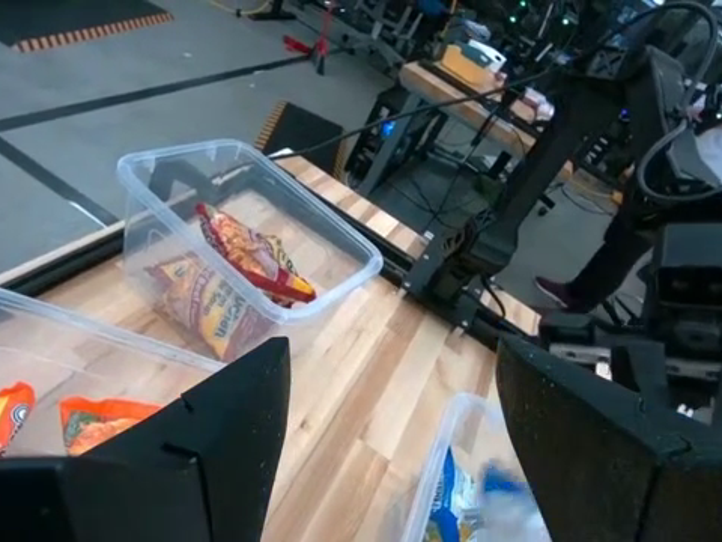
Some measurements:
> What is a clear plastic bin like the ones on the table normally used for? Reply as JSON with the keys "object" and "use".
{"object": "clear plastic bin", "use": "storing and organizing items"}
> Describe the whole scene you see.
I see a wooden work surface holding clear plastic bins with colorful snack packets in them, with two dark gripper fingers in the foreground. A black robot arm stands at the right side of the surface. Behind it is a grey floor with dark lines and a cluttered workshop area with equipment and cables.
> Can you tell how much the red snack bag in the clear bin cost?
No, I can't tell its price from the photo.
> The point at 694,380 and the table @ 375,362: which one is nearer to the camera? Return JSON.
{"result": "point at 694,380"}
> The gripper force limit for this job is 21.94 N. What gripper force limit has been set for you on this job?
21.94 N
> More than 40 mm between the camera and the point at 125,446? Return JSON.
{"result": true}
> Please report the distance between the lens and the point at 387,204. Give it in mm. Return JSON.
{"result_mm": 2452}
